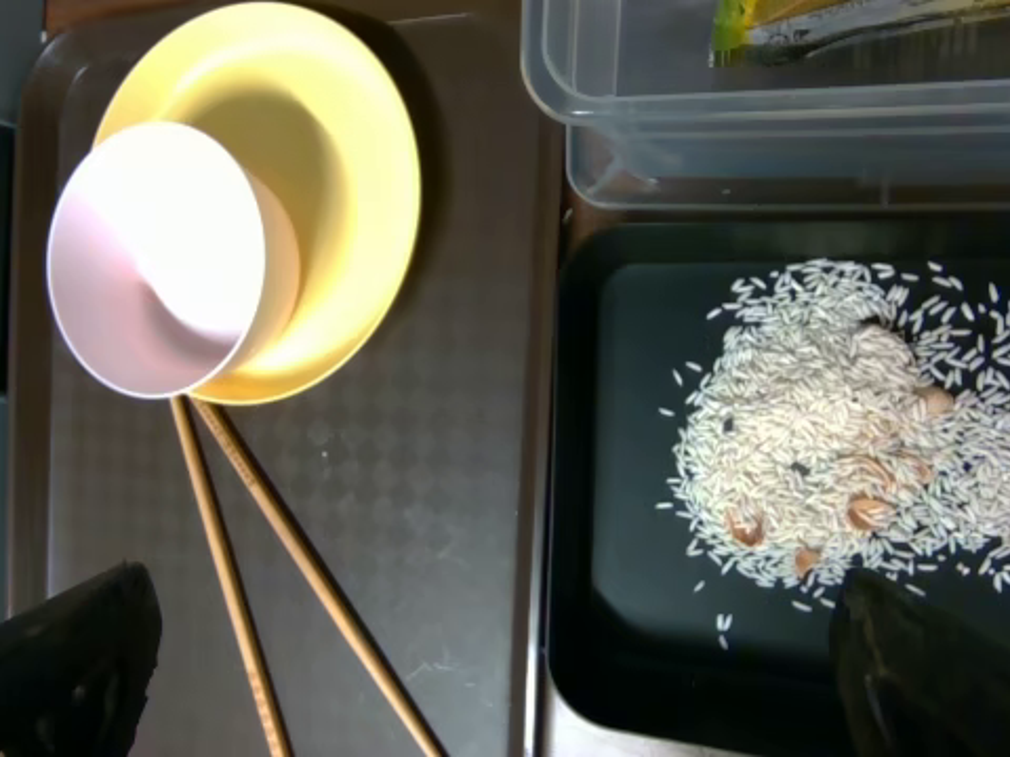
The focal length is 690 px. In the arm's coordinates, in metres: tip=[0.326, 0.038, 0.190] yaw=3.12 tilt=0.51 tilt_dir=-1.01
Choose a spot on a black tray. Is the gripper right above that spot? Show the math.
Black tray: pixel (644, 671)
Where the gripper would land: (629, 458)
Offset right in the picture ≈ 0.007 m
Offset up in the picture ≈ -0.088 m
Picture right, in the arm's axes = (cos(yaw), sin(yaw)) = (cos(3.12), sin(3.12)) = (-1.000, 0.022)
Picture up, in the arm's axes = (-sin(yaw), cos(yaw)) = (-0.022, -1.000)
Move = offset right × picture right + offset up × picture up = 0.007 × (-1.000, 0.022) + (-0.088) × (-0.022, -1.000) = (-0.005, 0.088) m
New position = tip + move = (0.326, 0.038) + (-0.005, 0.088) = (0.321, 0.126) m
Distance to move = √((-0.005)² + 0.088²) = 0.088 m
Lined up (within 0.02 m)? 0.088 ≥ 0.02, so no
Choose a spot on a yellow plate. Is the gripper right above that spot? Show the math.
Yellow plate: pixel (261, 74)
Where the gripper would land: (629, 458)
Offset right in the picture ≈ -0.175 m
Offset up in the picture ≈ 0.178 m
Picture right, in the arm's axes = (cos(yaw), sin(yaw)) = (cos(3.12), sin(3.12)) = (-1.000, 0.022)
Picture up, in the arm's axes = (-sin(yaw), cos(yaw)) = (-0.022, -1.000)
Move = offset right × picture right + offset up × picture up = -0.175 × (-1.000, 0.022) + 0.178 × (-0.022, -1.000) = (0.171, -0.182) m
New position = tip + move = (0.326, 0.038) + (0.171, -0.182) = (0.497, -0.144) m
Distance to move = √(0.171² + (-0.182)²) = 0.250 m
Lined up (within 0.02 m)? 0.250 ≥ 0.02, so no
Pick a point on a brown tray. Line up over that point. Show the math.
Brown tray: pixel (400, 451)
Where the gripper would land: (629, 458)
Offset right in the picture ≈ -0.104 m
Offset up in the picture ≈ -0.001 m
Picture right, in the arm's axes = (cos(yaw), sin(yaw)) = (cos(3.12), sin(3.12)) = (-1.000, 0.022)
Picture up, in the arm's axes = (-sin(yaw), cos(yaw)) = (-0.022, -1.000)
Move = offset right × picture right + offset up × picture up = -0.104 × (-1.000, 0.022) + (-0.001) × (-0.022, -1.000) = (0.104, -0.001) m
New position = tip + move = (0.326, 0.038) + (0.104, -0.001) = (0.430, 0.037) m
Distance to move = √(0.104² + (-0.001)²) = 0.104 m
Lined up already (within 0.02 m)? 0.104 ≥ 0.02, so no
